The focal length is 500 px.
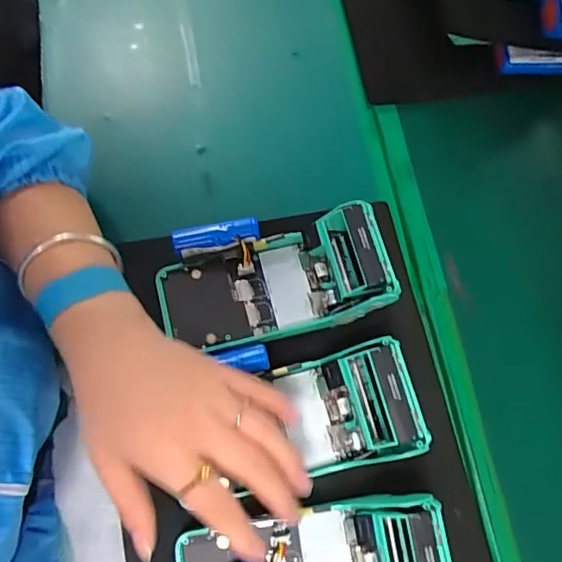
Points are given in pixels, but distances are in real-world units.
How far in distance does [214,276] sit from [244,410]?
128 mm

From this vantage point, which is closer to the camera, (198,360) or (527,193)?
(198,360)

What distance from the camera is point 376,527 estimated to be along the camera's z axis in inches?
12.34

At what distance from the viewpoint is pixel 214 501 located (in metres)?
0.27

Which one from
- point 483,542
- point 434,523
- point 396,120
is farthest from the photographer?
point 396,120

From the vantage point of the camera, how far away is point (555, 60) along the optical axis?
0.45m

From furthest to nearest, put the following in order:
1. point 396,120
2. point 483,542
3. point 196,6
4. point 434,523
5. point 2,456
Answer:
point 196,6 → point 396,120 → point 483,542 → point 434,523 → point 2,456

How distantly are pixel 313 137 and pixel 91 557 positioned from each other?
1.488 ft

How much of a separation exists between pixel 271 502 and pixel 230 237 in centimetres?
19.0

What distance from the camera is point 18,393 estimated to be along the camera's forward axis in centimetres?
29.8

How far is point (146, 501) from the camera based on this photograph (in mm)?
283

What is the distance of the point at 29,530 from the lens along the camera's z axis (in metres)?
0.40

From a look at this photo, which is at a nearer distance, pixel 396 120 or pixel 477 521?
pixel 477 521

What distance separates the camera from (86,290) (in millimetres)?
305

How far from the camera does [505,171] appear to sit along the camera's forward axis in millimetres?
481

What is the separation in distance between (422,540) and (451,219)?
1.052 feet

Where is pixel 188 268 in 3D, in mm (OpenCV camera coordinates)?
(-72, -10, 387)

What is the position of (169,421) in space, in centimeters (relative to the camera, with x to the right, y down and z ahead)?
(-6.3, 7.9, 28.1)

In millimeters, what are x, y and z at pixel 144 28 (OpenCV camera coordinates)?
(-142, -263, 518)

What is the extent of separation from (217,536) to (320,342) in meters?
0.15

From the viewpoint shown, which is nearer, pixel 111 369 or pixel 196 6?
pixel 111 369

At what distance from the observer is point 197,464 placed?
0.887 ft

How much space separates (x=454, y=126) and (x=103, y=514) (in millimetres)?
438
